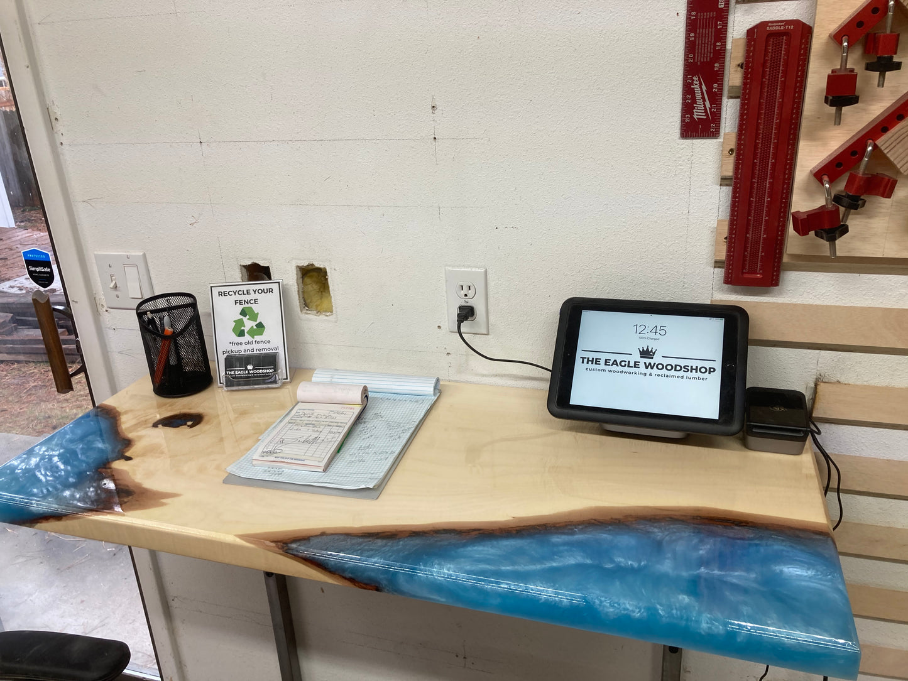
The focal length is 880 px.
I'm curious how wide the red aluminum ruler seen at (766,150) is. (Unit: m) 0.073
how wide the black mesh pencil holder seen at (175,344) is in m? 0.088
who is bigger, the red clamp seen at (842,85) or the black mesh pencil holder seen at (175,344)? black mesh pencil holder
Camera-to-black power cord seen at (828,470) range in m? 1.148
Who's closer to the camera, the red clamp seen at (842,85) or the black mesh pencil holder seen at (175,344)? red clamp
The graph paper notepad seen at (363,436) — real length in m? 0.294
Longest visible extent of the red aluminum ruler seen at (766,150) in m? 0.320
